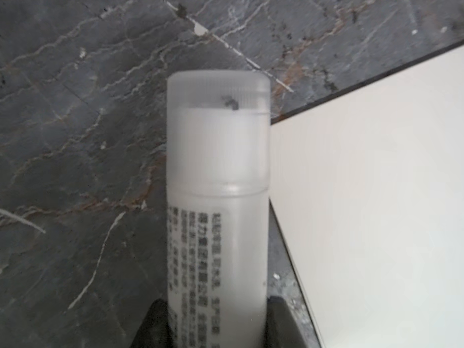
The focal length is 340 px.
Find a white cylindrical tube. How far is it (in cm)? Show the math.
Pixel: (201, 243)
Endpoints: (167, 259), (266, 259)
Size in pixels = 266 - 167 = 99 px
Actual size ≈ 2.2 cm
Distance = focal length × actual size / size in pixels = 340 × 2.2 / 99 = 7.6 cm
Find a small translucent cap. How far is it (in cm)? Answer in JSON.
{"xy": [215, 124], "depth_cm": 7.1}
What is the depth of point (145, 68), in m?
0.11
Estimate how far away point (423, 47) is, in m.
0.12
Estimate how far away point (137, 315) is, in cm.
10.7
